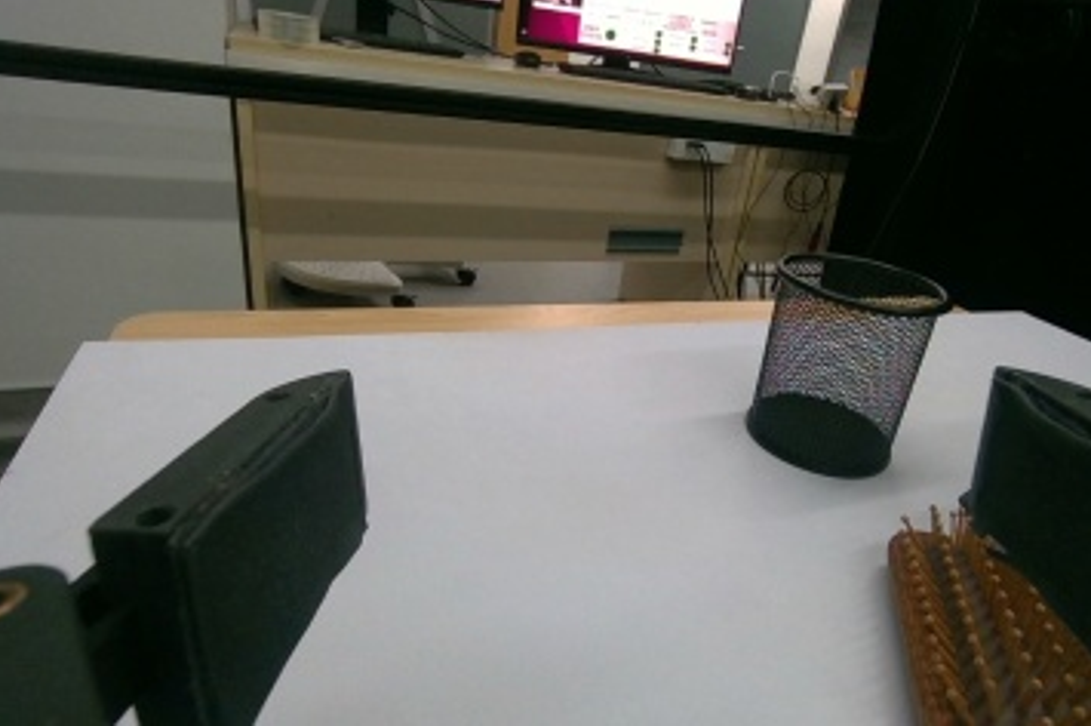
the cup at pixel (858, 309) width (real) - 7.4 cm
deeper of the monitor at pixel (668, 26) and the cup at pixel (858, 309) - The monitor
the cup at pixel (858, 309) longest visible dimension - 12.3 cm
